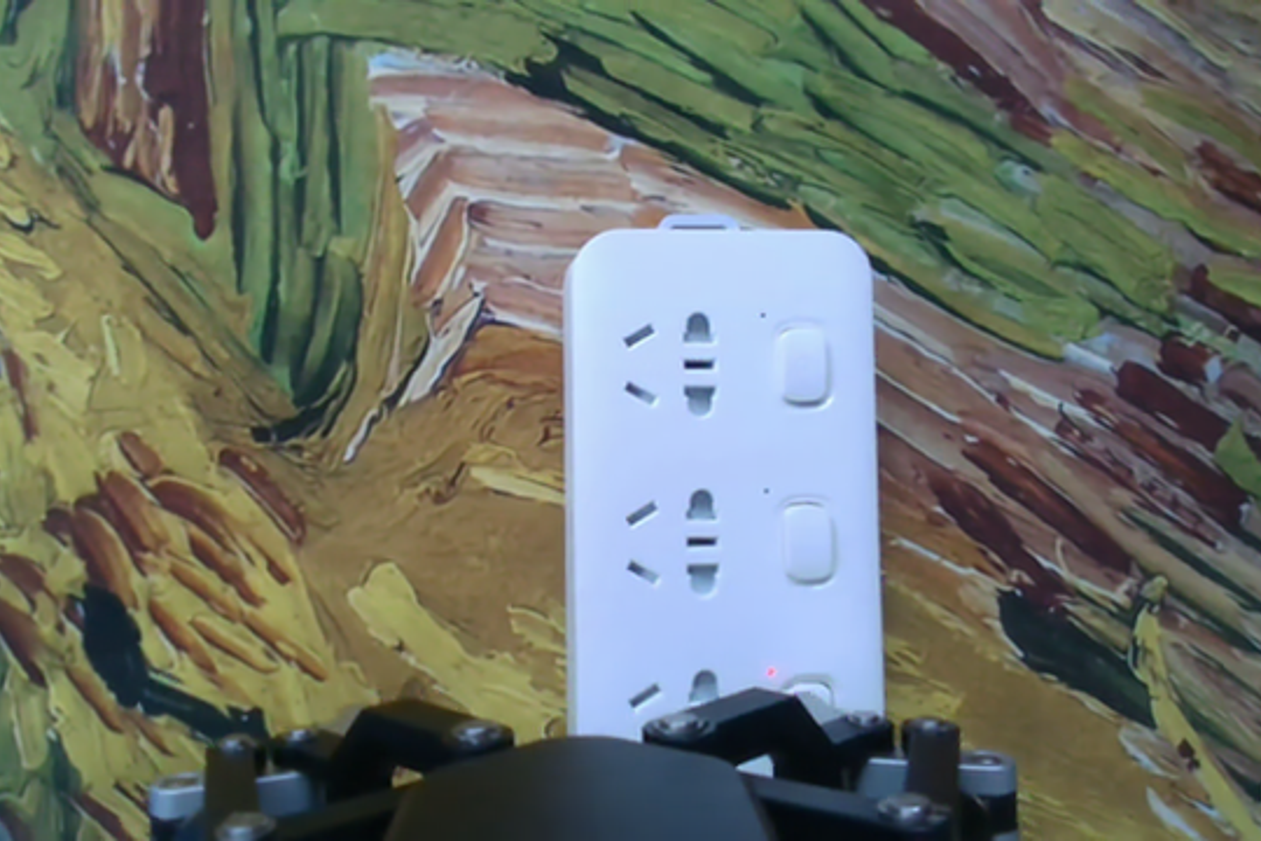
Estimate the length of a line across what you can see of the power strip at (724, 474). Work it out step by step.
Actual span ~ 7.3 cm
Edges: (566, 478), (876, 472)
Span in the image = sqrt((876 - 566)**2 + (478 - 472)**2) = 310 px
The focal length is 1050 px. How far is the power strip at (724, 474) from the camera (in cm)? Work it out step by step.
Distance from the camera = focal length * actual span / span in the image = 1050 * 7.3 / 310 = 24.7 cm
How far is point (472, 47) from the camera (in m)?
0.271
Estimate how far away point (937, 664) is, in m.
0.278
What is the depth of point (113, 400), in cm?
25.8
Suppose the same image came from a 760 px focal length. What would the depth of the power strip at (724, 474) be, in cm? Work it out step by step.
Distance from the camera = focal length * actual span / span in the image = 760 * 7.3 / 310 = 17.9 cm
